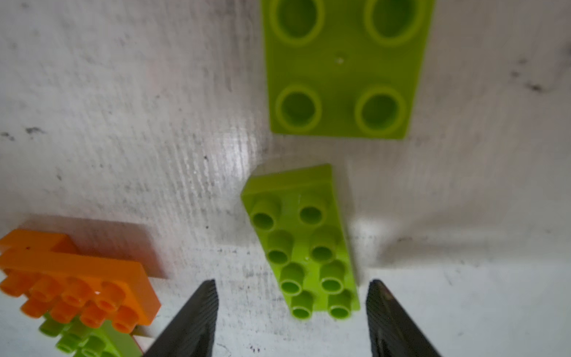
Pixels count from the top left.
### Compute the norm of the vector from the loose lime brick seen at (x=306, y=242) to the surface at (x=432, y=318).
0.090 metres or so.

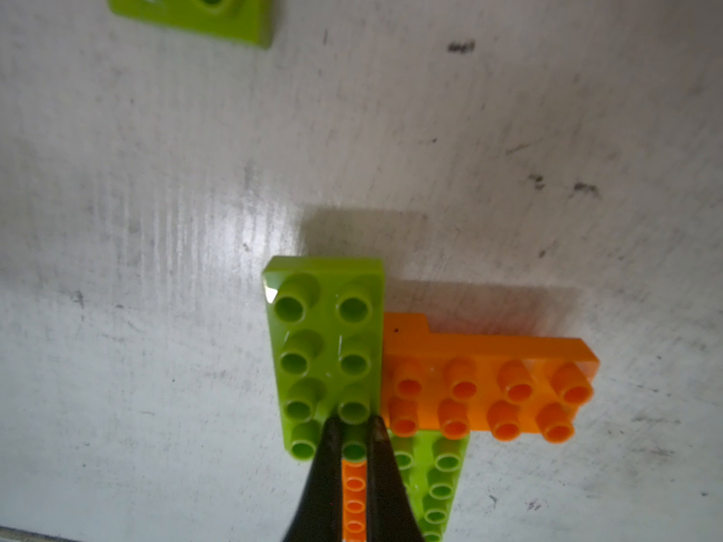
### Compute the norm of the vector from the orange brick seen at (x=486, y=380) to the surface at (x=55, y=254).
0.146 metres or so.

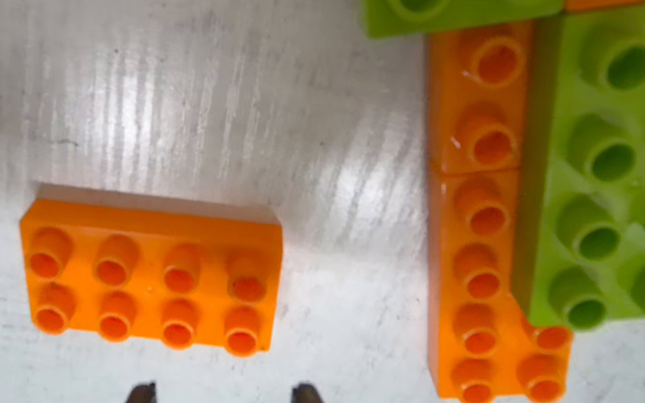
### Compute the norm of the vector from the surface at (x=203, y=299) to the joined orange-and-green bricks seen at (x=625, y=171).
0.091 metres or so.

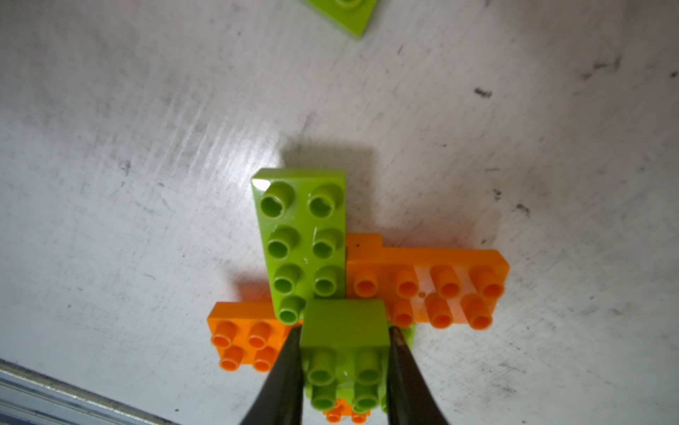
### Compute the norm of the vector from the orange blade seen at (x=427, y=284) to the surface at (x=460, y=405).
0.141 metres or so.

